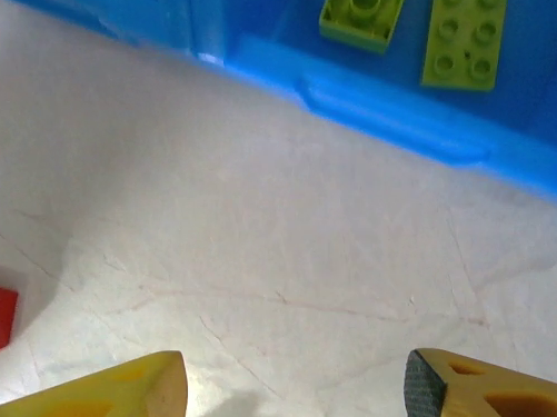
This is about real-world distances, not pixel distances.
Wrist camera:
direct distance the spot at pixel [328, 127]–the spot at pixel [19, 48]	16.9 cm
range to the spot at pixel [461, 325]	21.0 cm
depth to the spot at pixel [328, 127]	21.4 cm
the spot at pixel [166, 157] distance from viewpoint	22.5 cm
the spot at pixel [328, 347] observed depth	21.9 cm
